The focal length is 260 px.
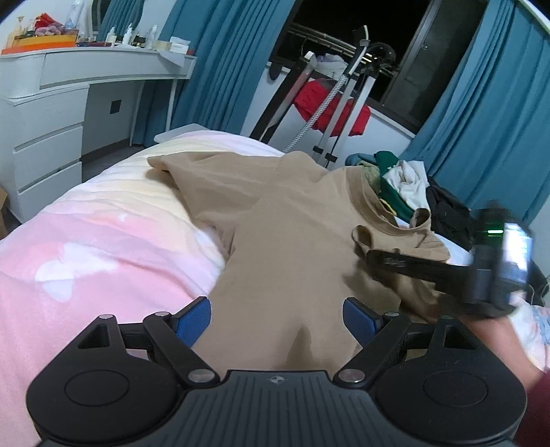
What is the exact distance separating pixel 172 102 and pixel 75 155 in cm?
95.4

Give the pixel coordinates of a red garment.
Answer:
(330, 107)

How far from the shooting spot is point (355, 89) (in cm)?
97.8

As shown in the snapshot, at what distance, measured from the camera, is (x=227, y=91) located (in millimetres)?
1638

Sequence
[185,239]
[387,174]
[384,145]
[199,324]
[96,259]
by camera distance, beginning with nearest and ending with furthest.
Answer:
[199,324] < [96,259] < [185,239] < [387,174] < [384,145]

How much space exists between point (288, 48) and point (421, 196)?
1.62 meters

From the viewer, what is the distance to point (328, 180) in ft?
1.39

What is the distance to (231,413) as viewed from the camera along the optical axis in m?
0.05

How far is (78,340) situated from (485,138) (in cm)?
201.7

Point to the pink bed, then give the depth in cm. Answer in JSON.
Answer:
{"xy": [86, 248], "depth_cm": 18.8}

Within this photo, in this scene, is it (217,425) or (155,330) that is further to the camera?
(155,330)

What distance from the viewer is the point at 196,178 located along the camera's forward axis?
0.996 ft

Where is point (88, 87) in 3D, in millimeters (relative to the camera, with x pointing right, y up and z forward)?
(-790, 639, 730)

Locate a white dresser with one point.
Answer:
[45, 131]

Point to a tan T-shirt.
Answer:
[292, 220]

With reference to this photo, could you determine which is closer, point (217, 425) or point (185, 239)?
point (217, 425)

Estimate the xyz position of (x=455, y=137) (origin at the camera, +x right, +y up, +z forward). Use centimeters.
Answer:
(117.3, 65.3, 127.7)

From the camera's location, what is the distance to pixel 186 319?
0.344 feet

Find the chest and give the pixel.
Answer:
(406,248)

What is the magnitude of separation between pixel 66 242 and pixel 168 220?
0.386 feet

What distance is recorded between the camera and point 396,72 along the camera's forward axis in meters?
1.41

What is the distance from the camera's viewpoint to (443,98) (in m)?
1.20
